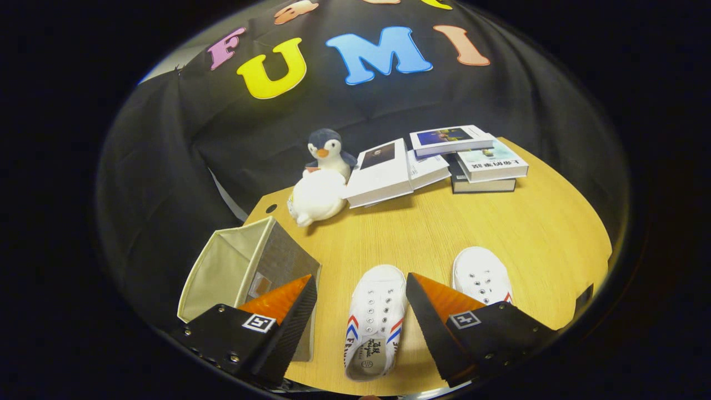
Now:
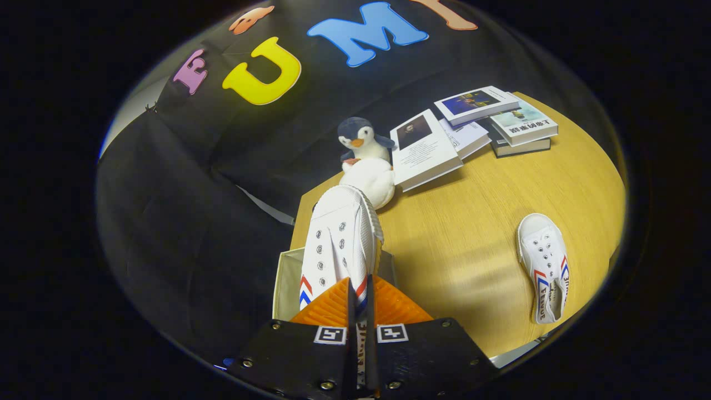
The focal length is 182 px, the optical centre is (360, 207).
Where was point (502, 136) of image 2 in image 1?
[463, 171]
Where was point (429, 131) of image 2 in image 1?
[392, 157]
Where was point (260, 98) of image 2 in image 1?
[260, 92]
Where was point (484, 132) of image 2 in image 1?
[445, 165]
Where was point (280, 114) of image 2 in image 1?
[271, 112]
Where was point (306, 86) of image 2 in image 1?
[302, 92]
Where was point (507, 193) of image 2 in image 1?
[453, 225]
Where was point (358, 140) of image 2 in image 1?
[323, 150]
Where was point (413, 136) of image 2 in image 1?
[377, 159]
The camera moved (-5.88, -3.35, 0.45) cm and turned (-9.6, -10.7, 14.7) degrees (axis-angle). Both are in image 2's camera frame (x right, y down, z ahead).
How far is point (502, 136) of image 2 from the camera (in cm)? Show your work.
Match in image 1: (463, 171)
Lens distortion: too large to triangulate
Depth by eye ≈ 30.0 cm
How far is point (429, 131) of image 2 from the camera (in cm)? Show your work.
Match in image 1: (392, 157)
Lens distortion: too large to triangulate
Depth by eye ≈ 41.7 cm
